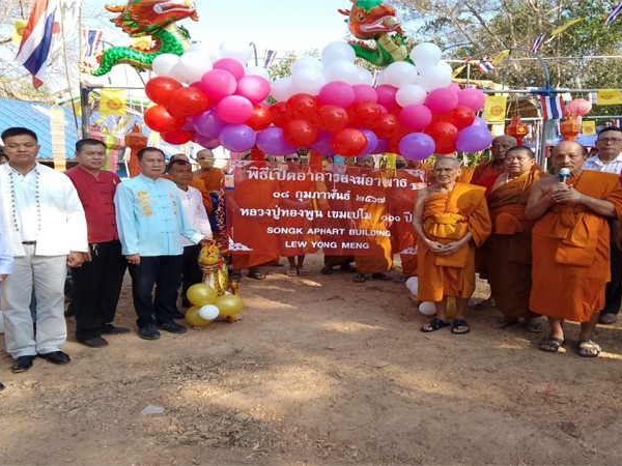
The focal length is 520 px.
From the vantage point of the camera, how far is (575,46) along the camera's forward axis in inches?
679

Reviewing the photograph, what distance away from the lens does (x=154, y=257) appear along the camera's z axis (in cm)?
413

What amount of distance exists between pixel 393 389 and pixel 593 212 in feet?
6.04

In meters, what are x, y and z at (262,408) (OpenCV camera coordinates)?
(-0.27, 1.00, 2.93)

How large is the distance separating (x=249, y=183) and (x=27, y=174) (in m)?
1.91

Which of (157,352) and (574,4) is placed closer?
(157,352)

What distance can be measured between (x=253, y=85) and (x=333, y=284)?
2.53 metres

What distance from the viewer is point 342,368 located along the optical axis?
138 inches

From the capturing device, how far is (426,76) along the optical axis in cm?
462

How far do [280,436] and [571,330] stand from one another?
9.18ft

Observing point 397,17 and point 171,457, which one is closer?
point 171,457

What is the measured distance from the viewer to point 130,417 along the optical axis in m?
2.85

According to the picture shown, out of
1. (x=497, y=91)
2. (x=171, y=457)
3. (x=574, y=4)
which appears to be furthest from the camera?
(x=574, y=4)

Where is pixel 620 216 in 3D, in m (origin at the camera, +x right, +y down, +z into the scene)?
(2.11, -0.11, 3.46)

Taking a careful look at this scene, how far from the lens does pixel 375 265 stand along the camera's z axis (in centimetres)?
602

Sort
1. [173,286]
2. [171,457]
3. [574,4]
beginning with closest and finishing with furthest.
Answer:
[171,457] → [173,286] → [574,4]

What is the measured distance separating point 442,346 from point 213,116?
109 inches

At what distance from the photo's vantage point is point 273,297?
549 cm

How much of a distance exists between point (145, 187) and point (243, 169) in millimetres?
1044

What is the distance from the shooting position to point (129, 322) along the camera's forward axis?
4.70 meters

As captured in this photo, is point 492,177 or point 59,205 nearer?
point 59,205

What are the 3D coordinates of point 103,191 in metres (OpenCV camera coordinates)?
(-1.61, -0.33, 4.06)

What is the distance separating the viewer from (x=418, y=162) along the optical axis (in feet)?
17.6
